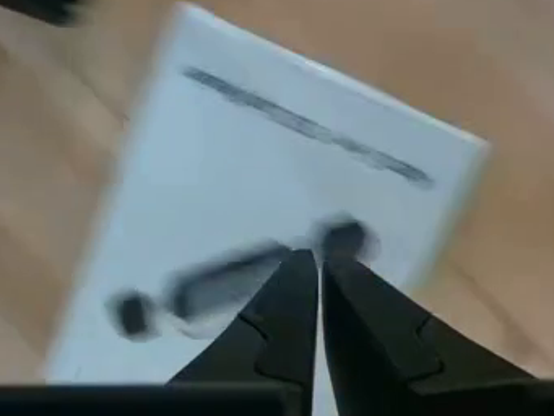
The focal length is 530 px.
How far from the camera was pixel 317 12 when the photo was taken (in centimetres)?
13.8

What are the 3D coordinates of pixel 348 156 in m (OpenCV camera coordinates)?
(0.019, -0.014, 0.142)

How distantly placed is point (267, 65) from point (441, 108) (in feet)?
0.155

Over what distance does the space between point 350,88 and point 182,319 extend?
0.078 metres

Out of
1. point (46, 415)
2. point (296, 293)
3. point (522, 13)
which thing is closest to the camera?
point (46, 415)

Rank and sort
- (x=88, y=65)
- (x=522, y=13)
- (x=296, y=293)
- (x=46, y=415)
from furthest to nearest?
(x=88, y=65) > (x=522, y=13) > (x=296, y=293) > (x=46, y=415)

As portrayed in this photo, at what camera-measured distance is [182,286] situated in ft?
0.484

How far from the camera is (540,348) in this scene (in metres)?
0.137

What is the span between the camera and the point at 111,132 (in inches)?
6.29

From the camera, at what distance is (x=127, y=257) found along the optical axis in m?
0.152

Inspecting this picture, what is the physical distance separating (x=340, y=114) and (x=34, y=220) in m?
0.105

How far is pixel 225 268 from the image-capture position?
144 millimetres

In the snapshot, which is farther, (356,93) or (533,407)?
(356,93)

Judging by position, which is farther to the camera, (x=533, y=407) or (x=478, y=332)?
(x=478, y=332)

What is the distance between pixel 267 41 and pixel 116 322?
91 millimetres

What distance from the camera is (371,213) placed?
0.467 ft

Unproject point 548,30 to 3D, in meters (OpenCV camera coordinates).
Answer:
(0.065, -0.043, 0.125)

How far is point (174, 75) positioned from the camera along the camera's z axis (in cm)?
15.1

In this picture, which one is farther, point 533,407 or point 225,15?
point 225,15

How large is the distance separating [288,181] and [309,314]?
0.243 ft

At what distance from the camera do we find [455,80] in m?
0.132

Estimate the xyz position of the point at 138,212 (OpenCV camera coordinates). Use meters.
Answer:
(-0.041, 0.001, 0.157)

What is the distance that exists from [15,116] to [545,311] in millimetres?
166
